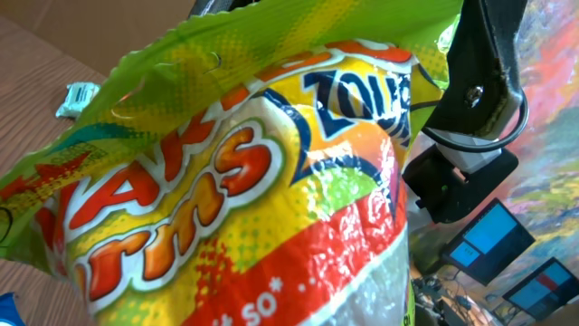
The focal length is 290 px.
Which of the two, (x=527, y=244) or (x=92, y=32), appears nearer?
(x=92, y=32)

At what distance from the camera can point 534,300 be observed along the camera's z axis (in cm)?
175.0

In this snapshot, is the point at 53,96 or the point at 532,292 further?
the point at 532,292

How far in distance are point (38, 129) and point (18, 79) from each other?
13.6 centimetres

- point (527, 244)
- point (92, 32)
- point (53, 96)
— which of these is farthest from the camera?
point (527, 244)

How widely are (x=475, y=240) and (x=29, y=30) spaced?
1.938 m

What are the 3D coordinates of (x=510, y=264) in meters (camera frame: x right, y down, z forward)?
(1.310, 0.601, 1.729)

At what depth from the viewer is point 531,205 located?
1.536 meters

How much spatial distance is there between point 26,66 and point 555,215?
230.1cm

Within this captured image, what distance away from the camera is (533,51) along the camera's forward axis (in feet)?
3.655

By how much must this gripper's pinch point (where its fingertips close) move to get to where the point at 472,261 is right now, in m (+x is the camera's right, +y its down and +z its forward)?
(1.016, 0.509, 1.526)

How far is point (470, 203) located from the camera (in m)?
0.405

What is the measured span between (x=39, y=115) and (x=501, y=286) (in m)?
2.370

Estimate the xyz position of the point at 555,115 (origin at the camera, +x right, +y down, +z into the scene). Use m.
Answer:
(1.156, -0.210, 1.265)

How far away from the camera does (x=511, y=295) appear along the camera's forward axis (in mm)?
1783

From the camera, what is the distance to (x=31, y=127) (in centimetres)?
49.2

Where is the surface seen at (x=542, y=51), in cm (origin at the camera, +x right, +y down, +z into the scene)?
(96.7, -43.1, 111.7)

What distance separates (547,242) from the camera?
171.9cm

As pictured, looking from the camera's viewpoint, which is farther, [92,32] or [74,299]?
[92,32]

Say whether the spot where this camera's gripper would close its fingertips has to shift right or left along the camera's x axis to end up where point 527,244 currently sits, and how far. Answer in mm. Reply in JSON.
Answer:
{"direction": "right", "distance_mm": 1318}

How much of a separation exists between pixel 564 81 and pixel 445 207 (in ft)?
4.114

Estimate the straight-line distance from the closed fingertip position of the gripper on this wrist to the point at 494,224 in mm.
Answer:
1784

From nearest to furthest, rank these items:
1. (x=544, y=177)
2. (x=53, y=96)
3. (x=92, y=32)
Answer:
(x=53, y=96)
(x=92, y=32)
(x=544, y=177)

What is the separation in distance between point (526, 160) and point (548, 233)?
2.087ft

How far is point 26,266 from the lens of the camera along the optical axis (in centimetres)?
34.8

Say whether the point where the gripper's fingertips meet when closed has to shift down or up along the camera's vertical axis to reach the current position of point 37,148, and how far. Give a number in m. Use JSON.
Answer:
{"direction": "up", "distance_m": 0.057}

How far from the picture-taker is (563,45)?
1.110m
